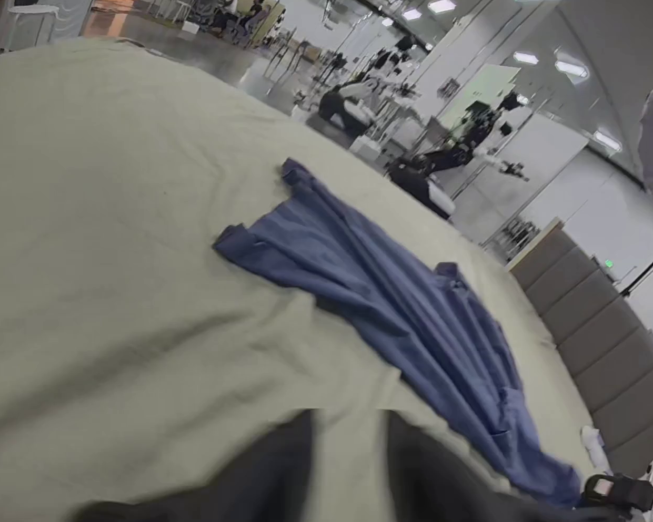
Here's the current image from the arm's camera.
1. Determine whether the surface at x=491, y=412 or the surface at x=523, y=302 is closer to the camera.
surface at x=491, y=412
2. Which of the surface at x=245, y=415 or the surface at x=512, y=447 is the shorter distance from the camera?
surface at x=245, y=415
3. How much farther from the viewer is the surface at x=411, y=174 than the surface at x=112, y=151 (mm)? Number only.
2182
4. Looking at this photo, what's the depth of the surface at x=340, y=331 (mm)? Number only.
310
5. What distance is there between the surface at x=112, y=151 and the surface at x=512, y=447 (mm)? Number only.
649
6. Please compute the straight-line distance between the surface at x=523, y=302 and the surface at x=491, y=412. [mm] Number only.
910
